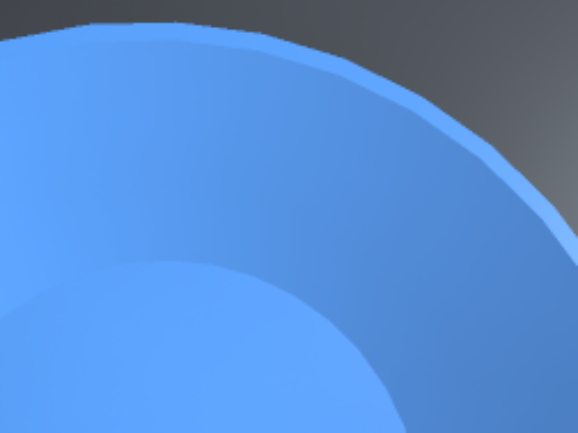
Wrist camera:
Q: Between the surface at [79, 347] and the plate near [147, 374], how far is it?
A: 0.5 in
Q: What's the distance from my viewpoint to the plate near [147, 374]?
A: 4.6 in
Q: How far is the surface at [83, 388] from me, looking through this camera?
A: 4.5 in
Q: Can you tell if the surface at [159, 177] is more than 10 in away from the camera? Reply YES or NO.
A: NO
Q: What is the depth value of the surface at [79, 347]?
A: 4.6 in
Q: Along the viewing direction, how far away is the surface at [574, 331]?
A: 4.5 in
